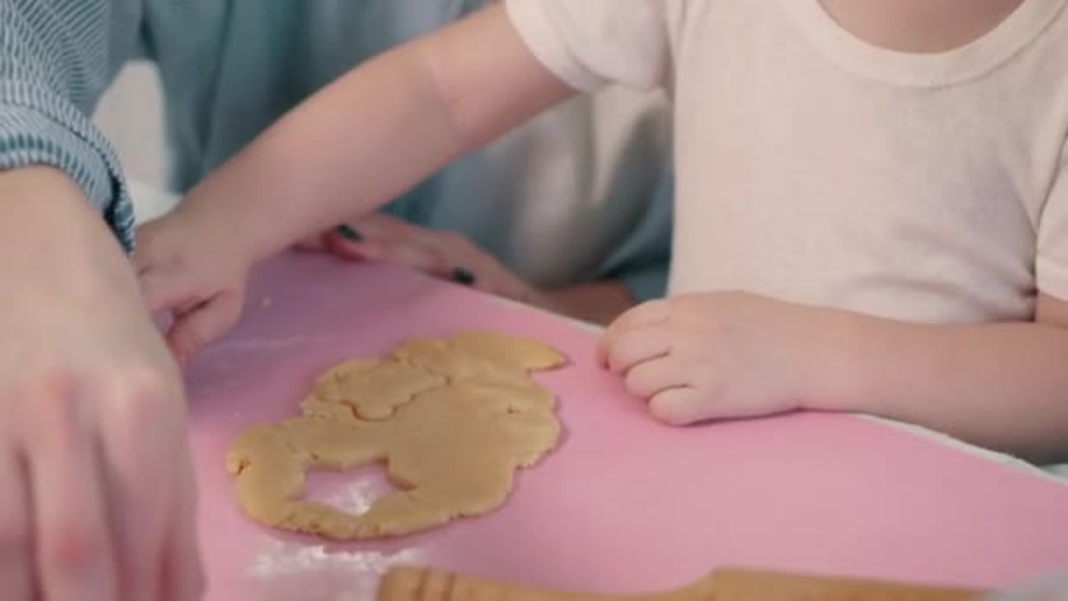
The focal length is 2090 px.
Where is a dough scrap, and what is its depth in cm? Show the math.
Location: (410, 431)
Edges: (238, 491), (564, 361)
Span in pixels = √((564 - 238)² + (491 - 361)²) = 351 px
True span ≈ 14.0 cm
Depth = focal length · true span / span in pixels = 2090 · 14.0 / 351 = 83.4 cm
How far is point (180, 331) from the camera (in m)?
0.884
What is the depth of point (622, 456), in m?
0.823
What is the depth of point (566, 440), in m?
0.835
